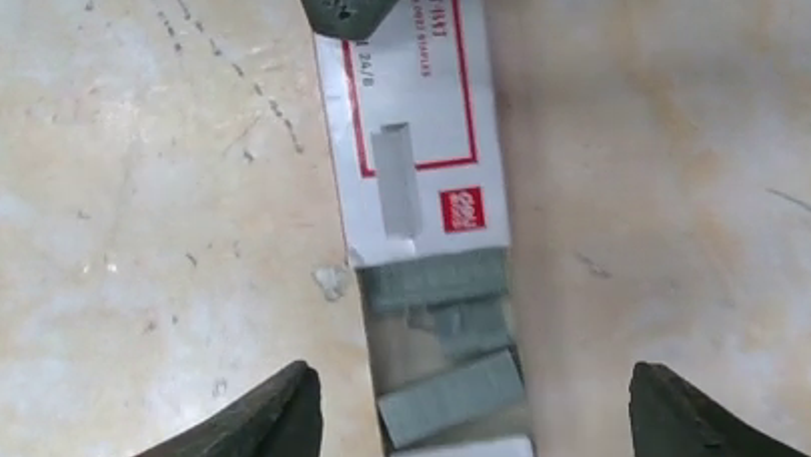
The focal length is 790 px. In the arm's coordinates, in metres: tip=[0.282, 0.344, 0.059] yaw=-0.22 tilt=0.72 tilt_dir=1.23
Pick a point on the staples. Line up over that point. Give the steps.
Staples: pixel (451, 393)
Spot straight below the gripper: (464, 323)
Offset right in the picture ≈ -0.003 m
Offset up in the picture ≈ -0.017 m
Picture right, in the arm's axes = (cos(yaw), sin(yaw)) = (cos(-0.22), sin(-0.22)) = (0.976, -0.218)
Picture up, in the arm's axes = (-sin(yaw), cos(yaw)) = (0.218, 0.976)
Move = offset right × picture right + offset up × picture up = -0.003 × (0.976, -0.218) + (-0.017) × (0.218, 0.976) = (-0.007, -0.016) m
Target = tip + move = (0.282, 0.344) + (-0.007, -0.016) = (0.275, 0.328) m
Length of the move = √((-0.007)² + (-0.016)²) = 0.017 m
Lined up to begin with (within 0.02 m)? 0.017 < 0.02, so yes
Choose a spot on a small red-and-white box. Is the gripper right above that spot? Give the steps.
Small red-and-white box: pixel (423, 115)
Spot straight below the gripper: (464, 323)
Offset right in the picture ≈ -0.010 m
Offset up in the picture ≈ 0.050 m
Picture right, in the arm's axes = (cos(yaw), sin(yaw)) = (cos(-0.22), sin(-0.22)) = (0.976, -0.218)
Picture up, in the arm's axes = (-sin(yaw), cos(yaw)) = (0.218, 0.976)
Move = offset right × picture right + offset up × picture up = -0.010 × (0.976, -0.218) + 0.050 × (0.218, 0.976) = (0.001, 0.051) m
Target = tip + move = (0.282, 0.344) + (0.001, 0.051) = (0.283, 0.395) m
Length of the move = √(0.001² + 0.051²) = 0.051 m
Lined up (within 0.02 m)? 0.051 ≥ 0.02, so no
